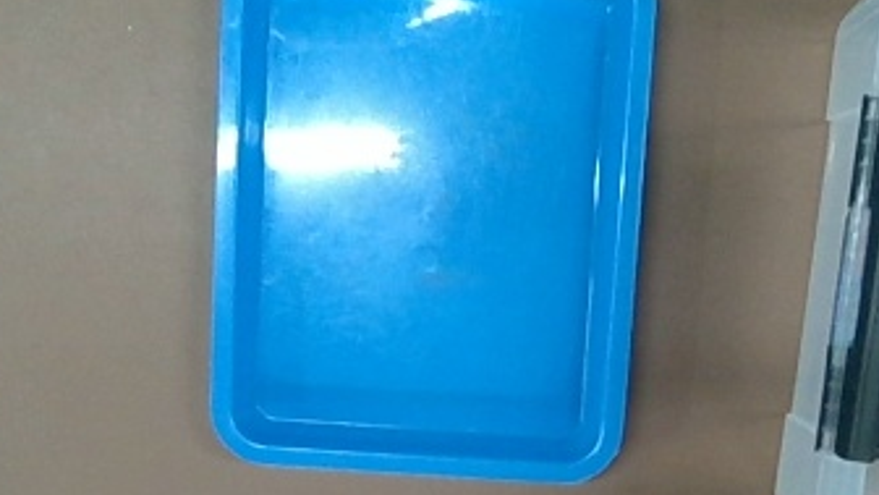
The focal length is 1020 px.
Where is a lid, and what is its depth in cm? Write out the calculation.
Pixel: (438, 95)
Endpoints: (218, 194), (639, 216)
Apparent span = √((639 − 218)² + (216 − 194)²) = 422 px
Actual span ≈ 26.2 cm
Distance = focal length × actual span / apparent span = 1020 × 26.2 / 422 = 63.3 cm
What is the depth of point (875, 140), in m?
0.487
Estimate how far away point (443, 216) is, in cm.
65.7
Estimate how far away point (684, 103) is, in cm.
64.5
